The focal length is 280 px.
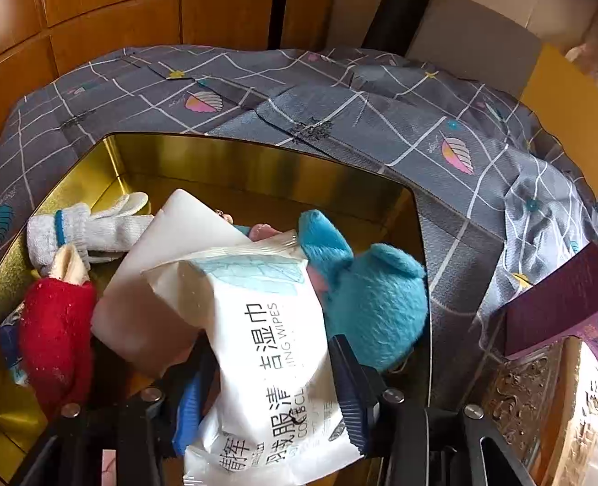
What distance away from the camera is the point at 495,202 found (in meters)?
0.32

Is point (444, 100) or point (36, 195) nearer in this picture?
point (36, 195)

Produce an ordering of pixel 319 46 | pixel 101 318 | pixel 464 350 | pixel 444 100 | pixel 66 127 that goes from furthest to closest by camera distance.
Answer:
pixel 319 46 > pixel 444 100 > pixel 66 127 > pixel 464 350 > pixel 101 318

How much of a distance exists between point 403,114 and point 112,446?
44.0 centimetres

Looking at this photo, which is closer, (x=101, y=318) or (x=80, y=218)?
(x=101, y=318)

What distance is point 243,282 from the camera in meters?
0.10

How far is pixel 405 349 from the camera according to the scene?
0.435 feet

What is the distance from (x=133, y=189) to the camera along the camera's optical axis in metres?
0.23

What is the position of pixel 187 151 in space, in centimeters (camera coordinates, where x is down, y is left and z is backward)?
(-8.0, 9.3, -21.9)

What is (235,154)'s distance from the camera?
0.716 ft

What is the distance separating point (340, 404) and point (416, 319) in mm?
66

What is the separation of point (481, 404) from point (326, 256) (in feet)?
0.49

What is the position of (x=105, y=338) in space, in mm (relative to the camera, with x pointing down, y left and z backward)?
(50, 103, -119)

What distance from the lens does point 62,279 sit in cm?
10.8

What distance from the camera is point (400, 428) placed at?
60 mm

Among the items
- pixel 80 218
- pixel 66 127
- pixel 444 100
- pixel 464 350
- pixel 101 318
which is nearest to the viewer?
pixel 101 318

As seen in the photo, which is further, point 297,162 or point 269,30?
point 269,30

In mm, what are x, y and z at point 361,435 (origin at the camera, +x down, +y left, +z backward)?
(56, -20, -68)

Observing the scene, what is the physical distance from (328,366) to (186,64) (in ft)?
1.90

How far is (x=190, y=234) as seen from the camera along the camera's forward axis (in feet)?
0.44

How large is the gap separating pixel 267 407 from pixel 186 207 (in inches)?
4.15

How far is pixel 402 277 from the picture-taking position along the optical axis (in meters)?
0.13
